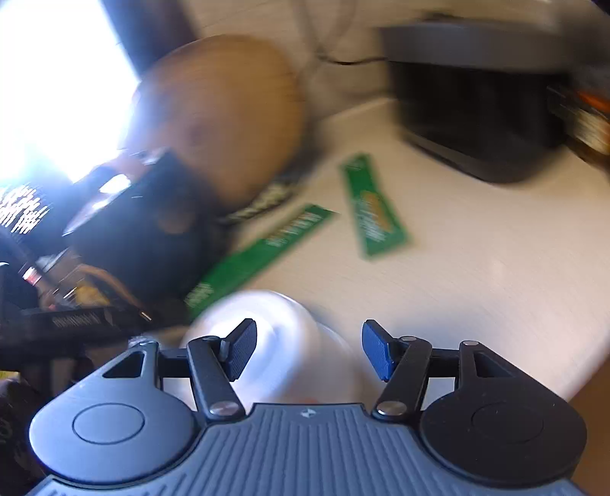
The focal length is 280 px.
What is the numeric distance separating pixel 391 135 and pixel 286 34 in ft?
0.979

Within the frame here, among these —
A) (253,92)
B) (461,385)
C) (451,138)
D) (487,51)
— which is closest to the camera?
(461,385)

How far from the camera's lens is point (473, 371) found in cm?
6.6

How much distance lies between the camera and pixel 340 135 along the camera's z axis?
580mm

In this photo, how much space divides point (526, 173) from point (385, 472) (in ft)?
1.361

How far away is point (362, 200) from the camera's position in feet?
1.220

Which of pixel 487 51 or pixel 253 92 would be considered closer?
pixel 487 51

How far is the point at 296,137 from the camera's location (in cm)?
42.9

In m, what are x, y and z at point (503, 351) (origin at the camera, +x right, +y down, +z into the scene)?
(0.165, 0.081, 0.190)

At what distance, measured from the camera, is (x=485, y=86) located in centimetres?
24.2

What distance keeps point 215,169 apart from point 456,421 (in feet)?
1.572

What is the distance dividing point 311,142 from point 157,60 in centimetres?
40.6

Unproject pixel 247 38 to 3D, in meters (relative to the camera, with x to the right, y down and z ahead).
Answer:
(-0.101, -0.357, 0.361)

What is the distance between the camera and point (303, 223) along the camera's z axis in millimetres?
413

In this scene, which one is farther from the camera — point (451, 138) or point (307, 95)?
point (307, 95)

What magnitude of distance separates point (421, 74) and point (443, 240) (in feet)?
0.759

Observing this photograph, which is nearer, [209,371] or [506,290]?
[209,371]

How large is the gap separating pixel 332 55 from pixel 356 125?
16.8 centimetres

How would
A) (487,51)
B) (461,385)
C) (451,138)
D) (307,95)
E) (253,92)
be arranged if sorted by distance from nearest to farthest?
1. (461,385)
2. (487,51)
3. (451,138)
4. (253,92)
5. (307,95)

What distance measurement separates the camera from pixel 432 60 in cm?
27.3

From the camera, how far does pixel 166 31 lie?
405 millimetres

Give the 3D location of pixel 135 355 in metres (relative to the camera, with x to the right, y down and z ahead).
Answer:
(-0.055, 0.031, 0.074)

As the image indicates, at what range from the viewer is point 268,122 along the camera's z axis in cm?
41.9
